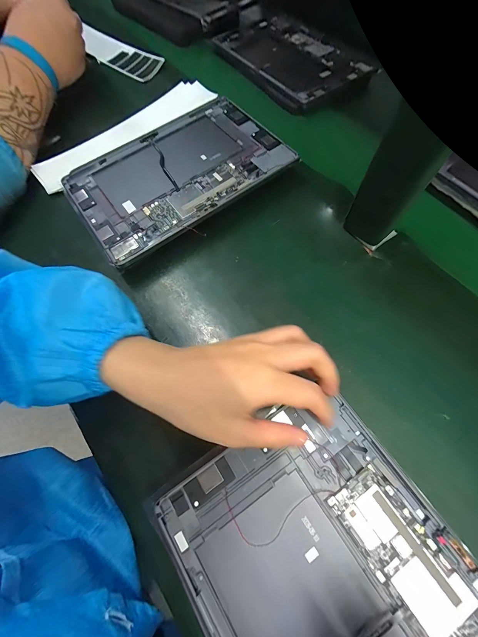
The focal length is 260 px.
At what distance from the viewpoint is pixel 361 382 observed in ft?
0.827

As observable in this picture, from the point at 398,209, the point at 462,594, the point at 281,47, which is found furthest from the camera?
the point at 281,47

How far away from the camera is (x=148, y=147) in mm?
361

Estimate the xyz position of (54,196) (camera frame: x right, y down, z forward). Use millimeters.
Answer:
(-264, -174, 378)

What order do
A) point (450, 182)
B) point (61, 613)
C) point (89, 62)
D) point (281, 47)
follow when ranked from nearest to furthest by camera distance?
point (61, 613) < point (450, 182) < point (89, 62) < point (281, 47)

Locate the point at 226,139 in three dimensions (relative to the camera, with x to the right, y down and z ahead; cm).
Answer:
(-1.7, -24.1, 35.6)

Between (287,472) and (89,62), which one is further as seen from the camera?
(89,62)

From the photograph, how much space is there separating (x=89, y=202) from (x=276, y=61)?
0.428m

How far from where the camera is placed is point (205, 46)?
19.28 inches

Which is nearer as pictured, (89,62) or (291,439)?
(291,439)

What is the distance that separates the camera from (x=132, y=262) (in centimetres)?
28.7

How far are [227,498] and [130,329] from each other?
0.483 ft

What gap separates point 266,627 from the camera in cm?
17.9

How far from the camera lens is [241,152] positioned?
0.342m

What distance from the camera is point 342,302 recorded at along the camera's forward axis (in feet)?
0.929

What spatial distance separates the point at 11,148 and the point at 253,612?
1.749ft

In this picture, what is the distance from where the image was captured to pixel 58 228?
403mm

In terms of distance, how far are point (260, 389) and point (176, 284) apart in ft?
0.587

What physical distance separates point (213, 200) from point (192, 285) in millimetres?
106

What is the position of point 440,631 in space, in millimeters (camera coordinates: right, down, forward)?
(126, 196, 165)

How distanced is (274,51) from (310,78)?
0.117 meters

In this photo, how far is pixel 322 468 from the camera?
0.202m

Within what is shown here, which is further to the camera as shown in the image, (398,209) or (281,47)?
(281,47)
